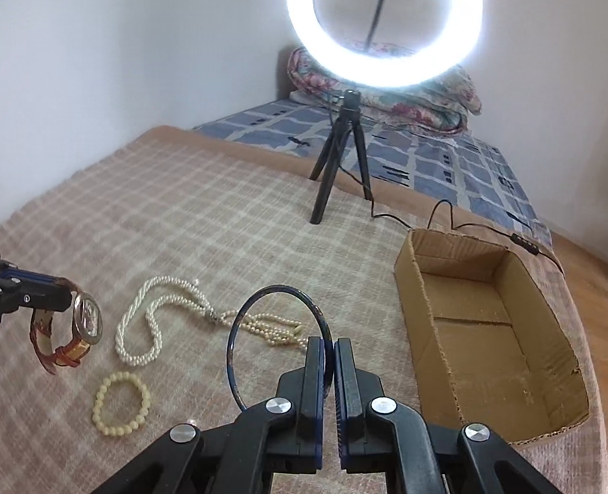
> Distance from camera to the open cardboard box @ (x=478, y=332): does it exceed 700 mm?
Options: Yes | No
No
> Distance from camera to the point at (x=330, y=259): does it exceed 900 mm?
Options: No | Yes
No
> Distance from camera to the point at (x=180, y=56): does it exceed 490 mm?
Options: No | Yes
Yes
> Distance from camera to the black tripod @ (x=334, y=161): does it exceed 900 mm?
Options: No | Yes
No
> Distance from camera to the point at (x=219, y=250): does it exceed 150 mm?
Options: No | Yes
Yes
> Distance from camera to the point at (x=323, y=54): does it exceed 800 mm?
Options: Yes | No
No
